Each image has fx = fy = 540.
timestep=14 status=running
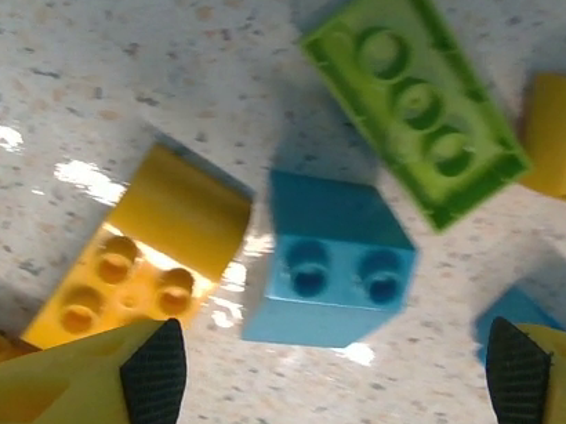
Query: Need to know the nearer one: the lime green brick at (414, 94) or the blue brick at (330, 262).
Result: That would be the blue brick.
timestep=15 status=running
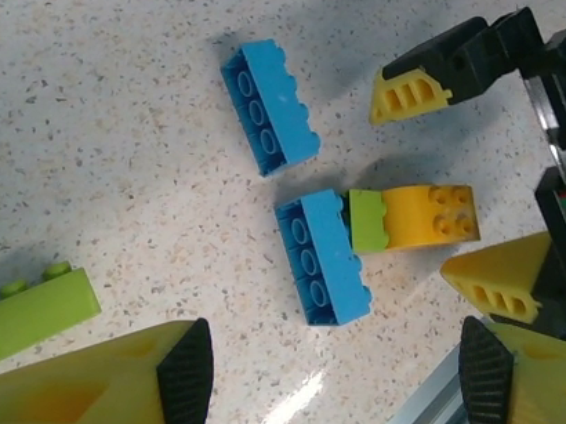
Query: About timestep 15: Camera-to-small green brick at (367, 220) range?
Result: Approximately 10.8 inches.
